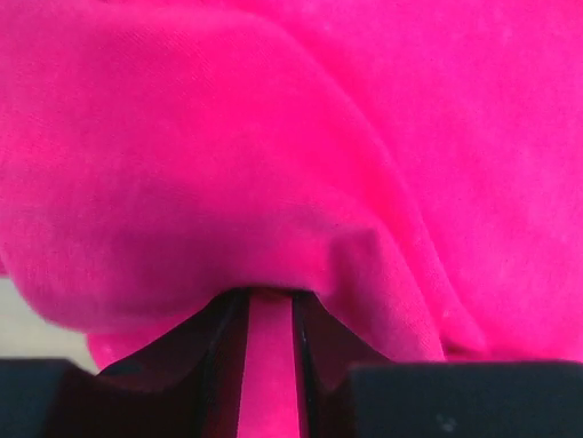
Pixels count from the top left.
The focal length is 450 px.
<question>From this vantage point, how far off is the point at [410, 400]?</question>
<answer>roughly 31 mm</answer>
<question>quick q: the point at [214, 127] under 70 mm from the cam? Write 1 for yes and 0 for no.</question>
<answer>0</answer>
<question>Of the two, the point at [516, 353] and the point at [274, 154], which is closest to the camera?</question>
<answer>the point at [274, 154]</answer>
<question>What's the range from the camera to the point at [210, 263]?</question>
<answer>roughly 133 mm</answer>
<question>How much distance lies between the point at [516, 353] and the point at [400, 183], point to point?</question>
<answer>roughly 83 mm</answer>
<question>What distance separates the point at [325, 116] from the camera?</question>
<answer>roughly 132 mm</answer>
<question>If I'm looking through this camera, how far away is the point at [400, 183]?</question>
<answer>roughly 140 mm</answer>
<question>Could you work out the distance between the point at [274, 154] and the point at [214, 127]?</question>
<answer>roughly 19 mm</answer>
